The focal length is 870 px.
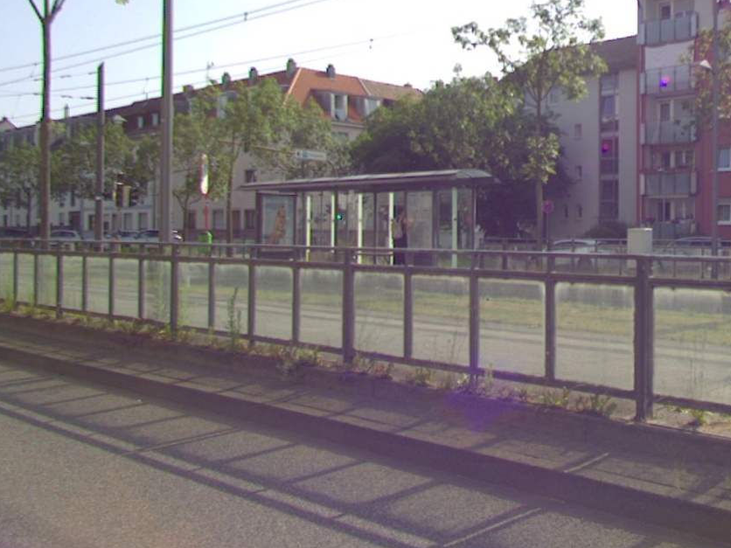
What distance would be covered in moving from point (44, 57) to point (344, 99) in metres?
57.3

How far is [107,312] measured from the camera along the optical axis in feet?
36.6

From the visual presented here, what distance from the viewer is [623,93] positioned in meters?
51.6

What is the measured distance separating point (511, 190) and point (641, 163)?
9222mm

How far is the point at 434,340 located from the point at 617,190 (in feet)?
152

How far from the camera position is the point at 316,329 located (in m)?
10.1

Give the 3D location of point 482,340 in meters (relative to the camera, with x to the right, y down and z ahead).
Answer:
(1.15, 0.63, 8.51)

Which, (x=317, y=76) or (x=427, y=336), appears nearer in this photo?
(x=427, y=336)

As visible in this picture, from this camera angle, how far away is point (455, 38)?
20347mm

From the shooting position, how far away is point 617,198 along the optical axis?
2047 inches

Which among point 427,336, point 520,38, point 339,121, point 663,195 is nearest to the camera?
point 427,336

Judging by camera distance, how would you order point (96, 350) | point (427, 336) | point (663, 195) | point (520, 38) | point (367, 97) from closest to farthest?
point (427, 336), point (96, 350), point (520, 38), point (663, 195), point (367, 97)

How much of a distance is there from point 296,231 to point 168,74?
19711 mm

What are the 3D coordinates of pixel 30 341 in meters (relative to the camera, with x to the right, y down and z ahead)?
(-3.79, 0.73, 11.15)

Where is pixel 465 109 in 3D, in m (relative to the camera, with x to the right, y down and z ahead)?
(4.34, -6.87, 37.05)

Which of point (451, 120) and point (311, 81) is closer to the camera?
point (451, 120)

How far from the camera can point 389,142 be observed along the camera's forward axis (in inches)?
2108

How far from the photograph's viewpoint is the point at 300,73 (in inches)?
2846

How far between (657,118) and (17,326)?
39.5 meters

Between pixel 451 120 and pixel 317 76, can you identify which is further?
pixel 317 76

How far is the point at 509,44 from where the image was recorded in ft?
68.3

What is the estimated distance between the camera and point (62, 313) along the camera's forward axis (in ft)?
37.7

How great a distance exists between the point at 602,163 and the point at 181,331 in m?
48.2
